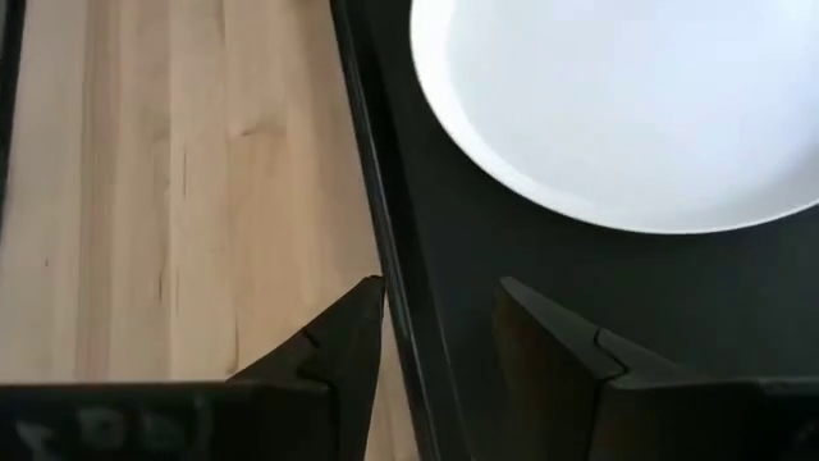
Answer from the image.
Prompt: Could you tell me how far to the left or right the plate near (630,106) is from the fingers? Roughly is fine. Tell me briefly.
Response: Close to 117 mm to the right.

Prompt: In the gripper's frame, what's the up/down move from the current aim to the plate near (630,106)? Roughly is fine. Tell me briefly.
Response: Around 39 mm up, I think.

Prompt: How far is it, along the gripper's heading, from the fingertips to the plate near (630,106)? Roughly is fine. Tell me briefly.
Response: About 150 mm.

